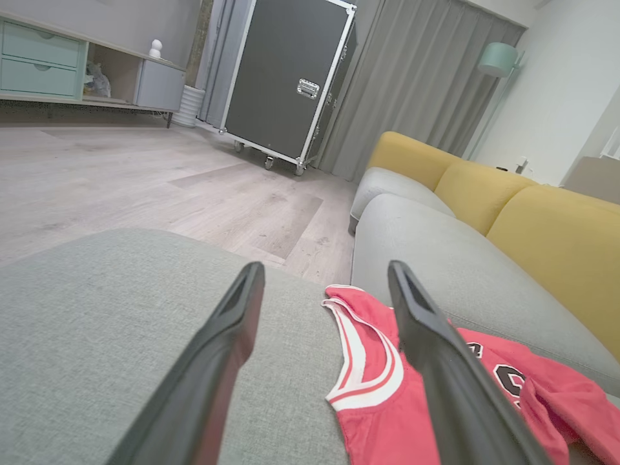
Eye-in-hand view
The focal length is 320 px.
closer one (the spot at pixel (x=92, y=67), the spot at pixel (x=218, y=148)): spot at pixel (x=92, y=67)
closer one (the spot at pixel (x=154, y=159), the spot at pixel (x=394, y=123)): spot at pixel (x=154, y=159)
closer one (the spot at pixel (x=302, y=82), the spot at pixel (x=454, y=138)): spot at pixel (x=302, y=82)
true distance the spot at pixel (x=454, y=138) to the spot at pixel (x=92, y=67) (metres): 3.20
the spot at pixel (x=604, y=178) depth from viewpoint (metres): 1.36
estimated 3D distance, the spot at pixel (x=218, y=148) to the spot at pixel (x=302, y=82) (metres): 0.88
